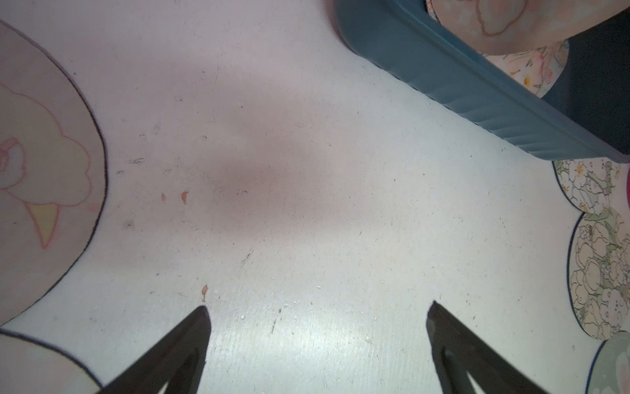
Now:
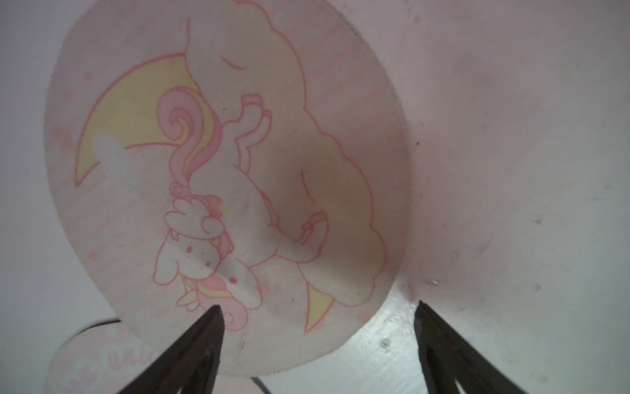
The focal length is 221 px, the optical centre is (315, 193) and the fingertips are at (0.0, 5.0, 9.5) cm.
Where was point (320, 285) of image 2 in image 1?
[38, 198]
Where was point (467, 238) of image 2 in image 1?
[143, 122]
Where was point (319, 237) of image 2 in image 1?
[18, 160]
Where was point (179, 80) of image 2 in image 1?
out of view
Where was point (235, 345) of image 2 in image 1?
out of view
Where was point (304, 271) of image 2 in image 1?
[16, 193]
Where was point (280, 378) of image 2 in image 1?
[42, 309]
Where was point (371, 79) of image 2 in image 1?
out of view
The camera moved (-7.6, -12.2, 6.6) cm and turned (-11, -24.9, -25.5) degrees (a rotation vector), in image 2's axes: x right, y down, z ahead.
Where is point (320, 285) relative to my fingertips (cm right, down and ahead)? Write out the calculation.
In image 1: (38, 198)
Lens distortion: small
With the camera's turn undone = (38, 198) rotated by (11, 24.9, 25.5) degrees = (220, 89)
Disparity in y = 89 − 285 = -196 px
Pixels from centre = 89 − 193 = -104 px
Depth = (focal length × move down − pixels from centre × move ahead) / disparity = (221 × (-12.2) − (-104) × 6.6) / (-196) = (-2696.2 − (-686.4)) / (-196) = -2009.8 / (-196) = 10.3 cm
Right of the camera ≈ 0.2 cm
Down from the camera ≈ 4.0 cm
Offset = (right, down, depth) − fingertips = (0.2, 4.0, 10.3) − (0.0, 5.0, 9.5) = (0.2, -1.0, 0.8) cm
Between the fingers? maybe
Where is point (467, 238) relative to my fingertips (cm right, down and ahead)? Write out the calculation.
In image 1: (143, 122)
Lens distortion: small
With the camera's turn undone = (143, 122) rotated by (11, 24.9, 25.5) degrees = (301, 46)
Disparity in y = 46 − 238 = -192 px
Pixels from centre = 46 − 193 = -147 px
Depth = (focal length × move down − pixels from centre × move ahead) / disparity = (221 × (-12.2) − (-147) × 6.6) / (-192) = (-2696.2 − (-970.2)) / (-192) = -1726 / (-192) = 9.0 cm
Right of the camera = (x − centre x) × depth / focal length = (467 − 315) × 9.0 / 221 = 6.2 cm
Down from the camera = (y − centre y) × depth / focal length = (238 − 193) × 9.0 / 221 = 1.8 cm
Offset = (right, down, depth) − fingertips = (6.2, 1.8, 9.0) − (0.0, 5.0, 9.5) = (6.2, -3.2, -0.5) cm
Between the fingers? no
